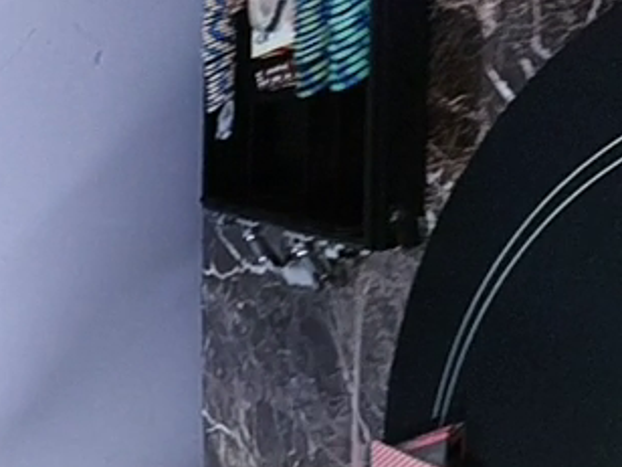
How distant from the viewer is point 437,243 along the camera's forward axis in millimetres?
330

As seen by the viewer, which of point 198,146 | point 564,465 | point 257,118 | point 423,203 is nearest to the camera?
point 564,465

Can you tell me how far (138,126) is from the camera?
72.6 cm

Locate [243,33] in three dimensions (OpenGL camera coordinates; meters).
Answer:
(-0.053, 0.155, -0.521)

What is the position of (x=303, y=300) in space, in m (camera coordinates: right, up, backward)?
(-0.005, -0.047, -0.487)

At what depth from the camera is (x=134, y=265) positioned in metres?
0.743

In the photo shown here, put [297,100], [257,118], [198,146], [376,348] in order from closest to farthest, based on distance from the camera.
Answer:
[376,348], [297,100], [257,118], [198,146]

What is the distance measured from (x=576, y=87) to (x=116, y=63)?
0.572 meters

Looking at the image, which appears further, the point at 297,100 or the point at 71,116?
the point at 71,116

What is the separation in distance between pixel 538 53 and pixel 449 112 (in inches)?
2.62

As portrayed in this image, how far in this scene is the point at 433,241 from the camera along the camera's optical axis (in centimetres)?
33.5

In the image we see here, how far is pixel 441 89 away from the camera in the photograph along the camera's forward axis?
326 millimetres

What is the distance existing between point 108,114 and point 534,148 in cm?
54.8

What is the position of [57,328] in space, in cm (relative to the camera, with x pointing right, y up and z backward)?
(-27.6, -10.4, -71.7)

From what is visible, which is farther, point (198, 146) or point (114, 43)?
point (198, 146)

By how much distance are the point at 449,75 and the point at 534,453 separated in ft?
0.584

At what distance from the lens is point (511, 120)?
0.912ft

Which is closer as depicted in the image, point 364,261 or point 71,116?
point 364,261

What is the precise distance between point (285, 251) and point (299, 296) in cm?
3.6

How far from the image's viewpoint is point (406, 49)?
1.079 ft

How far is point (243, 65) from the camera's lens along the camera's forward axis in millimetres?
527

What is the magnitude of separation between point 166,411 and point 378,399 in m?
0.452

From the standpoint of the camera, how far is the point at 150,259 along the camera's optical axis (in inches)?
29.48
